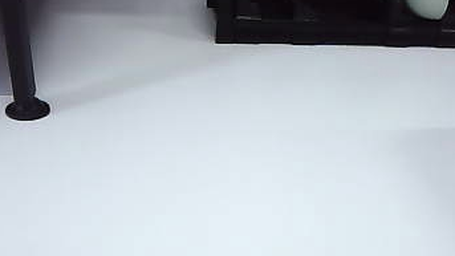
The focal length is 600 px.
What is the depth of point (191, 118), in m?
0.416
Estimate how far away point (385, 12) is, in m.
0.563
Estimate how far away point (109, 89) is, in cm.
44.5
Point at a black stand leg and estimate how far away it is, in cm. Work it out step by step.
Location: (27, 109)
Edges: (22, 1), (28, 120)
Apparent size = sqrt((28 - 22)**2 + (120 - 1)**2) = 119 px
True size ~ 7.6 cm
Depth = focal length * true size / apparent size = 600 * 7.6 / 119 = 38.3 cm
